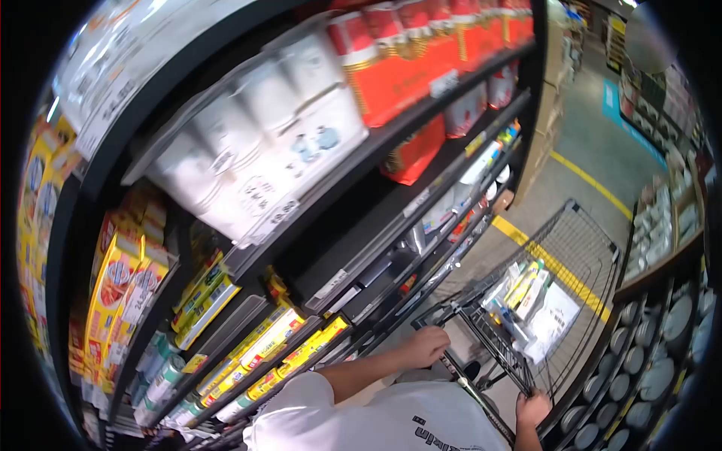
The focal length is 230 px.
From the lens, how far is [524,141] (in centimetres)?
94.1

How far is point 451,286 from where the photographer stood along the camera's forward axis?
4.597 feet

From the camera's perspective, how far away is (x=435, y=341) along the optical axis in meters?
0.454

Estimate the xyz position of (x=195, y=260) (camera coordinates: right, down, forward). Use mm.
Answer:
(-420, 61, 444)

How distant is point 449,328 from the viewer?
1.232 m

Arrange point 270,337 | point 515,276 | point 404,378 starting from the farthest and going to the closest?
point 515,276
point 404,378
point 270,337

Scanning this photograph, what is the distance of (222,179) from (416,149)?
461 millimetres

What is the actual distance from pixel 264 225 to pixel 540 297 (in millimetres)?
1055

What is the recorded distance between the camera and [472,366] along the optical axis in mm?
1118

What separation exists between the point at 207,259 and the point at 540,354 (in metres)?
1.096

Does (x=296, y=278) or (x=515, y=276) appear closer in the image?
(x=296, y=278)

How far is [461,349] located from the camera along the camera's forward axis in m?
1.247

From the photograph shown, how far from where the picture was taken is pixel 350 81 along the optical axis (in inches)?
11.10

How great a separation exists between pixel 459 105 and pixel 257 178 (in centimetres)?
62.4

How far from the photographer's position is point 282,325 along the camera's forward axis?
21.16 inches

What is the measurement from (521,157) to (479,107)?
0.619m

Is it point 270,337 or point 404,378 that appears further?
point 404,378

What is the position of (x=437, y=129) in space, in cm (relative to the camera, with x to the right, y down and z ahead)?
(19.7, -30.6, 59.6)

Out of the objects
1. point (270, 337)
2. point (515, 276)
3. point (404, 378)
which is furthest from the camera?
point (515, 276)

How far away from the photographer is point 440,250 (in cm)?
106.6

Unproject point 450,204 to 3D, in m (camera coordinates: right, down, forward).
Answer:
(0.289, -0.111, 0.791)

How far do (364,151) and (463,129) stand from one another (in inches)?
18.96
